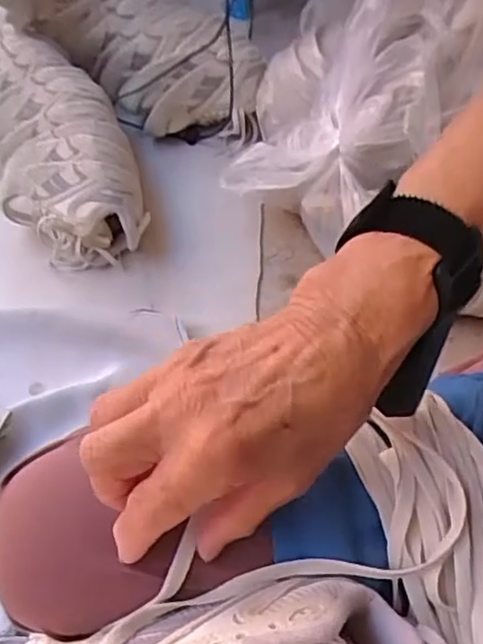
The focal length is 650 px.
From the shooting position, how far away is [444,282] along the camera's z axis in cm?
27.3

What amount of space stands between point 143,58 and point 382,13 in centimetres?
48.8

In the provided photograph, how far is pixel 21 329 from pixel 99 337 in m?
0.11

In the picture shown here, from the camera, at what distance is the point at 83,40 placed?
1228 mm

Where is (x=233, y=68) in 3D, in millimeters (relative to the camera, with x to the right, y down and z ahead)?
(-12, -398, 1131)

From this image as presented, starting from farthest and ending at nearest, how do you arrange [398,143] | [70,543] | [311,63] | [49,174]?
1. [311,63]
2. [49,174]
3. [398,143]
4. [70,543]

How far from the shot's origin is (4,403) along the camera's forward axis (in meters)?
0.87

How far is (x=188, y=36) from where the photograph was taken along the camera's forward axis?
1.16 meters

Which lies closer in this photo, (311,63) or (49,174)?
(49,174)

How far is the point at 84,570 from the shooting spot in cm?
27.9

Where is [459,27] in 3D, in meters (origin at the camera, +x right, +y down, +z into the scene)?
(0.253, -0.335, 0.821)

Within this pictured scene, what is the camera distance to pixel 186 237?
3.402 ft

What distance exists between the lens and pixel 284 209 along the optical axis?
1.04m

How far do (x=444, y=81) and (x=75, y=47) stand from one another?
2.297 feet

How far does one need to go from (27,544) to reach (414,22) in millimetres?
793

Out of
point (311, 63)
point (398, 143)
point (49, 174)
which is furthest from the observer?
point (311, 63)

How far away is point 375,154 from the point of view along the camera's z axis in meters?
0.87

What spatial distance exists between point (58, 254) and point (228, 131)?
37.5cm

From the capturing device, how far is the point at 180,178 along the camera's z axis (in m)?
1.18

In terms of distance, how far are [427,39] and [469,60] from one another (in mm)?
58

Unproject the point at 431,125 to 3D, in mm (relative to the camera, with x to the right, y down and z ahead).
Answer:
(217, -219, 788)

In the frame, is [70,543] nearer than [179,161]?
Yes

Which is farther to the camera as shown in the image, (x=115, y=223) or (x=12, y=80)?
(x=12, y=80)
